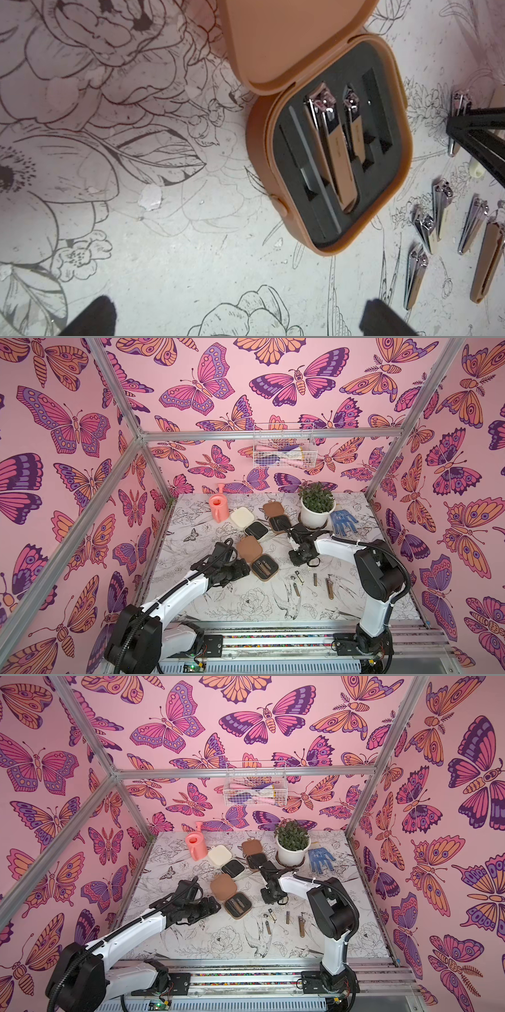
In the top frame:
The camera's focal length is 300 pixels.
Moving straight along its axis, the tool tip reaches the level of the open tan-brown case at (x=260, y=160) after 0.079 metres.
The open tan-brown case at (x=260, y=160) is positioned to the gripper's right.
